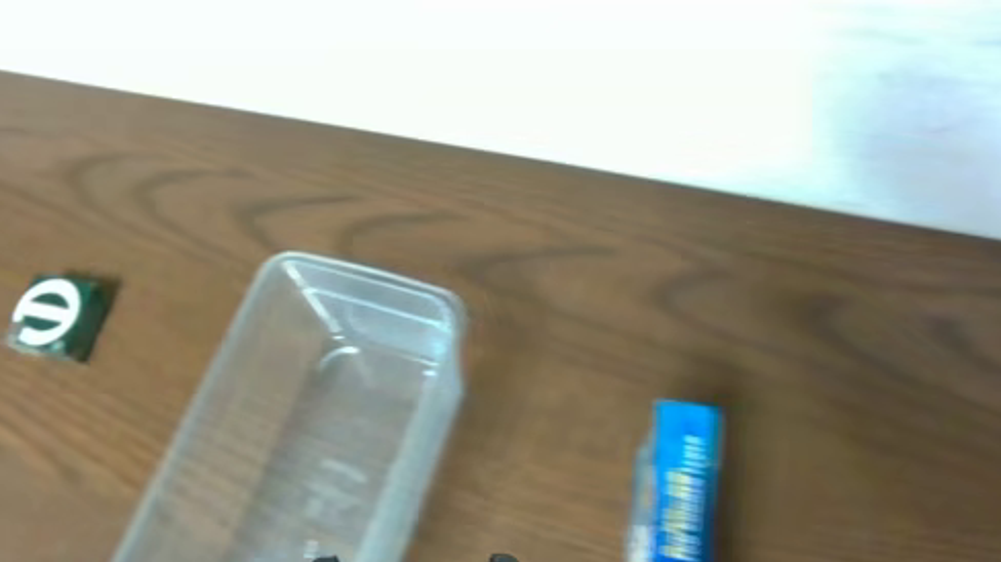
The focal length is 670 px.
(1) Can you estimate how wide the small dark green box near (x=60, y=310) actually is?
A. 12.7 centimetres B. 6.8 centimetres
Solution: B.
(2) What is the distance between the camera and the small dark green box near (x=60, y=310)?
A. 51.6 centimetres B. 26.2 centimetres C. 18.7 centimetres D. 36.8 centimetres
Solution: A.
